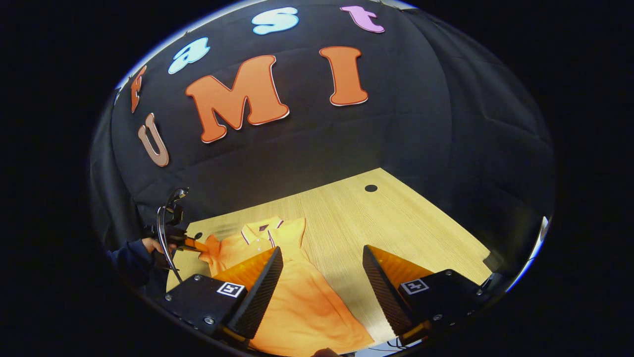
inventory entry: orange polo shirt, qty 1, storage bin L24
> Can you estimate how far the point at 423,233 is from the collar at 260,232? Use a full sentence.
The straight-line distance between the collar at 260,232 and the point at 423,233 is 52.7 centimeters.
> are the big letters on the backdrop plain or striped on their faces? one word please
plain
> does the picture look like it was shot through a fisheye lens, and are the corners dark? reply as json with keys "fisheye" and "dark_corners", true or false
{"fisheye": true, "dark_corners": true}
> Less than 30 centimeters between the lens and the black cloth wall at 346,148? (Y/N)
N.
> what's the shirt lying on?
it's lying on a light wooden table.
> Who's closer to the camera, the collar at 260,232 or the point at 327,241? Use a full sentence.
Looking at the collar at 260,232 and the point at 327,241, the camera sits closer to the point at 327,241.
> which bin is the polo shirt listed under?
bin L24
